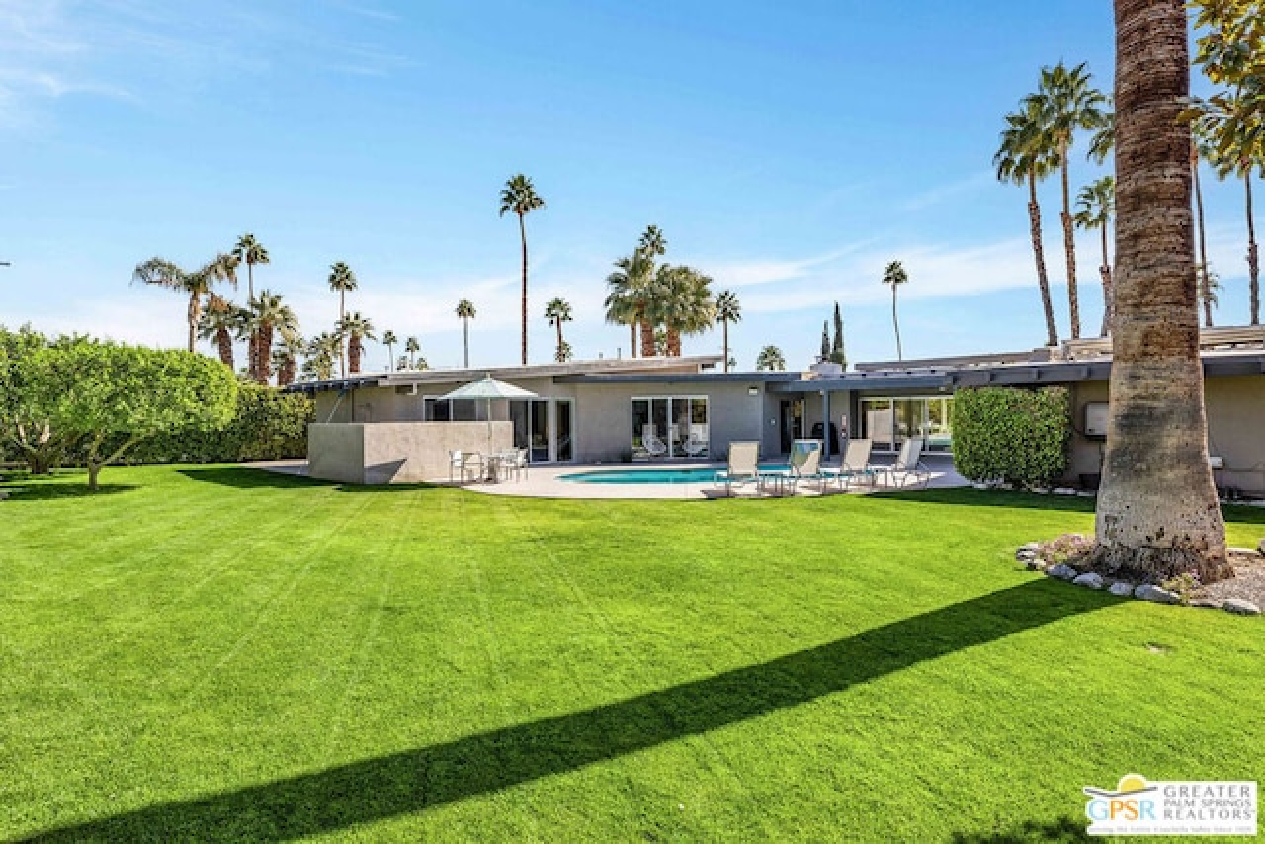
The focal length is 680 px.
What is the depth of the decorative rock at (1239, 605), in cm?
600.0
